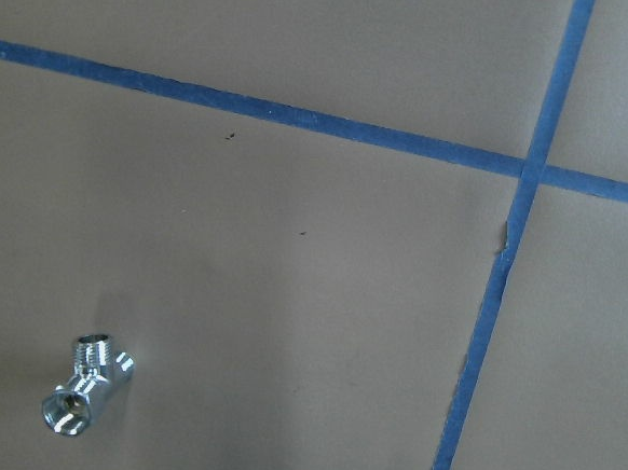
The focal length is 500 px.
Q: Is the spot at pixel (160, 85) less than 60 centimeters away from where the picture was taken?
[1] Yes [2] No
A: 1
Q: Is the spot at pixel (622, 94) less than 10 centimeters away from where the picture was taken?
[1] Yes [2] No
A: 2
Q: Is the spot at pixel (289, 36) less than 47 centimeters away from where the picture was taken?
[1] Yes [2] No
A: 1
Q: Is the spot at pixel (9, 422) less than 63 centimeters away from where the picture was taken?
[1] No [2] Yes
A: 2
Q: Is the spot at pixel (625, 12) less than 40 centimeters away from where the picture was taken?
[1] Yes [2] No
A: 1
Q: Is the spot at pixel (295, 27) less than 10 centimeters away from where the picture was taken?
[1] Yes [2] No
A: 2
